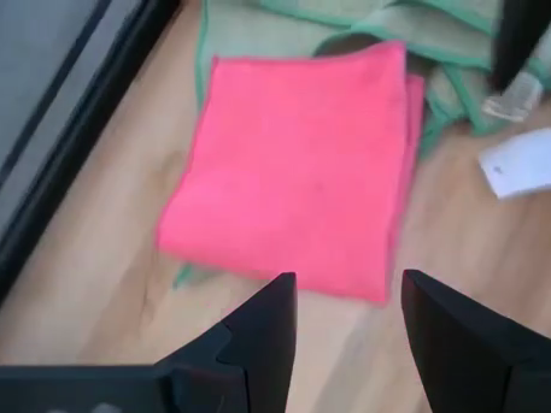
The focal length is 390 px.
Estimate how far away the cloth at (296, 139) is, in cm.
25.4
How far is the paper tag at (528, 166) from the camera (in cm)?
23.9
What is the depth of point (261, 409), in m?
0.067
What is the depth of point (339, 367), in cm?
24.0
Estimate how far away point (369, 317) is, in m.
0.242
